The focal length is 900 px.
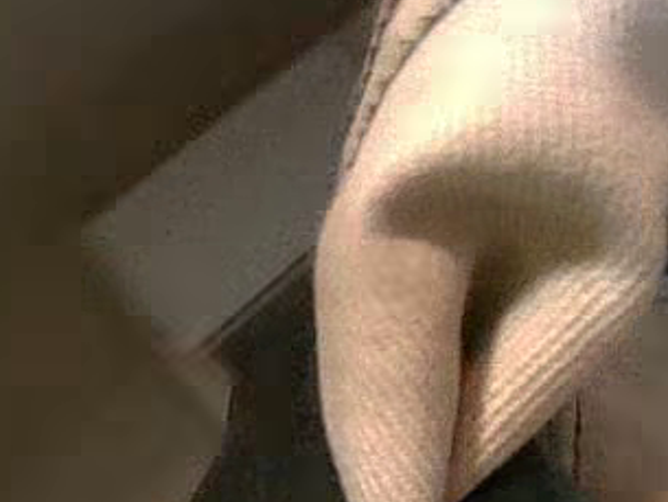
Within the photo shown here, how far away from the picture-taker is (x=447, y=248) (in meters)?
0.063

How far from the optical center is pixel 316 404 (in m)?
0.065

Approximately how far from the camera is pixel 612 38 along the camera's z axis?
6.5 cm

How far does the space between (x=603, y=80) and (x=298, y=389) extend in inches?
1.24

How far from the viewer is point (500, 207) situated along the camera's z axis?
6.2 centimetres

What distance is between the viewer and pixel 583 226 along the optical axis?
62 millimetres

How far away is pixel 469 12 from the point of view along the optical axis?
0.069 m

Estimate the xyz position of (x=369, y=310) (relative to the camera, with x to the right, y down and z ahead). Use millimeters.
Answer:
(2, 4, 62)

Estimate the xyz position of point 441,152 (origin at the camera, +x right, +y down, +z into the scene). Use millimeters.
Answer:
(7, -7, 61)

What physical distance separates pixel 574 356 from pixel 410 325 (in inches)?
0.49

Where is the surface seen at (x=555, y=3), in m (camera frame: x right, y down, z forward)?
(0.016, -0.018, 0.066)

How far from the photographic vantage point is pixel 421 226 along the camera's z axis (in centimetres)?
6.3

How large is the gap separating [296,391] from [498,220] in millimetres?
20

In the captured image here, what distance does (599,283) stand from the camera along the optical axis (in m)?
0.063

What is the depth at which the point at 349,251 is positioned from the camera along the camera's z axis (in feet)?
0.210
